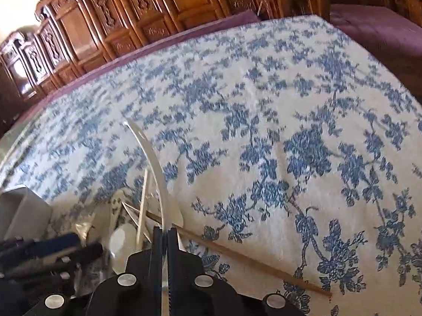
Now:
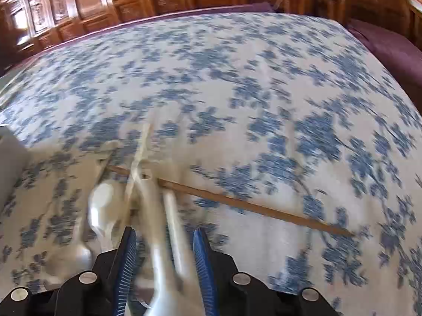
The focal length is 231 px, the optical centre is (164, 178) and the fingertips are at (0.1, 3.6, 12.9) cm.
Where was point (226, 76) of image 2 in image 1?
[216, 106]
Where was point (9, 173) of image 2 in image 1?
[35, 228]
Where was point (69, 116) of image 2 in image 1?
[81, 168]
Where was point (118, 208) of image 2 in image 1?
[132, 249]
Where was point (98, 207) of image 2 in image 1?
[116, 251]
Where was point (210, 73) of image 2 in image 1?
[201, 105]
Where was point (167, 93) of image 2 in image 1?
[164, 134]
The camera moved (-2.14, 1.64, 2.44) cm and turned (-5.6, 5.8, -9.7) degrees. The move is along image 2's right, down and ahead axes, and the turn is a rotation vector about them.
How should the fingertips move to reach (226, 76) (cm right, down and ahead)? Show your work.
In image 1: (216, 106)
Lens distortion: too large to triangulate
Depth ≈ 26.9 cm
Right of the camera ≈ 8.0 cm
Down from the camera ≈ -13.2 cm
Offset = (right, down, depth) - fingertips = (8.0, -13.2, 26.9) - (0.1, 3.6, 12.9) = (7.9, -16.8, 14.0) cm
Between the fingers? no
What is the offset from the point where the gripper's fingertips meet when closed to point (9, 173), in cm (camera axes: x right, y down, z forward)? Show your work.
In image 1: (35, 228)
Lens distortion: too large to triangulate
Depth ≈ 24.0 cm
Right of the camera ≈ -19.3 cm
Down from the camera ≈ -0.6 cm
Offset = (right, down, depth) - fingertips = (-19.3, -0.6, 24.0) - (0.1, 3.6, 12.9) = (-19.4, -4.2, 11.1) cm
Between the fingers? no
